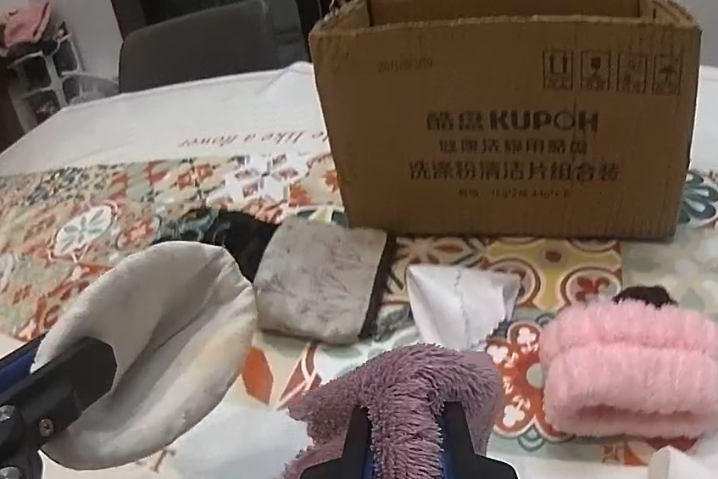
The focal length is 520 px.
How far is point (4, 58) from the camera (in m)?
1.56
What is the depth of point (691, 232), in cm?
33.6
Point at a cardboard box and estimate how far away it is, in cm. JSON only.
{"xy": [479, 109], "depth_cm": 29.2}
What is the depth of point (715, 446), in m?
0.21
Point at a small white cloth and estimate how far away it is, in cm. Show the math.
Pixel: (455, 304)
Edges: (410, 303), (511, 314)
Apparent size = √((511 - 410)² + (314 - 303)²) = 102 px
True size ≈ 5.8 cm
Depth = focal length × true size / apparent size = 520 × 5.8 / 102 = 29.6 cm
